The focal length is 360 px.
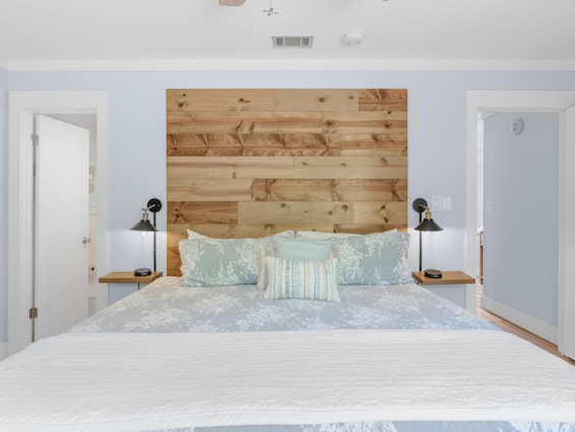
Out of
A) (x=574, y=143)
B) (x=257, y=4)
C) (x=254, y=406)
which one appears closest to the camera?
(x=254, y=406)

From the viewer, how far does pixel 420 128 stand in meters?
2.94

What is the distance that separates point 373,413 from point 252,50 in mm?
2576

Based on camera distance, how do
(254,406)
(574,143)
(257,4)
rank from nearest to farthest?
(254,406)
(257,4)
(574,143)

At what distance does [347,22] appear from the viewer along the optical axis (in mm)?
2350

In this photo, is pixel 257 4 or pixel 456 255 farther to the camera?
pixel 456 255

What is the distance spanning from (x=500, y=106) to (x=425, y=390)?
8.90 ft

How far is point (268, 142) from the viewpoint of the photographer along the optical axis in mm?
2944

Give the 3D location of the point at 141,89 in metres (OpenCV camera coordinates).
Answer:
(-1.17, -1.02, 2.96)

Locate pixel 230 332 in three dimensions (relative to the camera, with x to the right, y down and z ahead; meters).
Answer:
(-0.23, 0.48, 1.51)

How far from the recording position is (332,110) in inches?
115

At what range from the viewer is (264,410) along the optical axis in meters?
0.91

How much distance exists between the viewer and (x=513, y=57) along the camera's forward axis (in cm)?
284

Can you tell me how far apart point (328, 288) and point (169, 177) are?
1672 mm

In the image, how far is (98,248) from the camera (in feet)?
9.66

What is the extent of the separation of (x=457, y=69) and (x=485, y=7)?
79 centimetres

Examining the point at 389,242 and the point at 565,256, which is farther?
the point at 565,256

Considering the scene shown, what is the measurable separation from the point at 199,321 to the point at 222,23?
1865 millimetres

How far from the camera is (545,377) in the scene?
1058 millimetres

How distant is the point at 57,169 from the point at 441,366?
11.4 feet

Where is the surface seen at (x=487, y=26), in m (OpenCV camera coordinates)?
(1.31, -1.24, 2.37)

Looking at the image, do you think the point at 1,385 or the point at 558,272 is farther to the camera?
the point at 558,272

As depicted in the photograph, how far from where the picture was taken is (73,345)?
1.32 m
